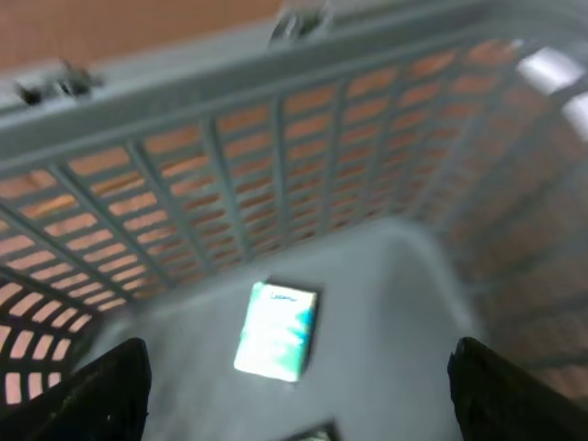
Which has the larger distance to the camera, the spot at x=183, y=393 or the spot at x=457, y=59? The spot at x=183, y=393.
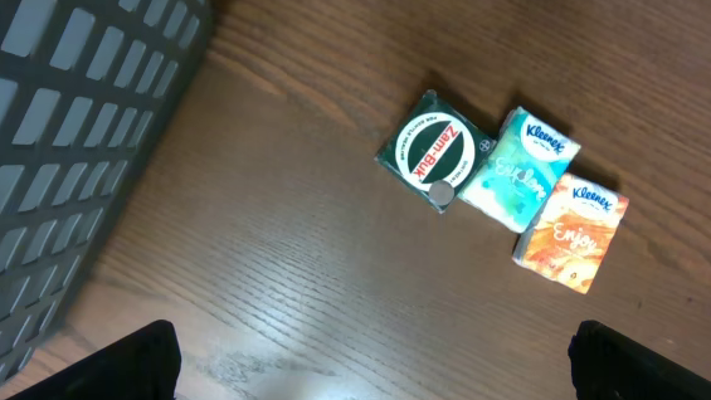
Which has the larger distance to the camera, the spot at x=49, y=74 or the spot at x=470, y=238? The spot at x=470, y=238.
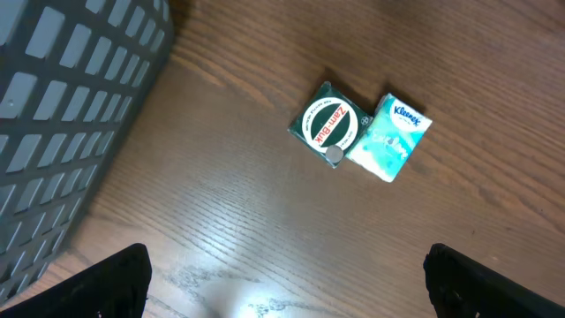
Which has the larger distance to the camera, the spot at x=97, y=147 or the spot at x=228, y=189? The spot at x=228, y=189.
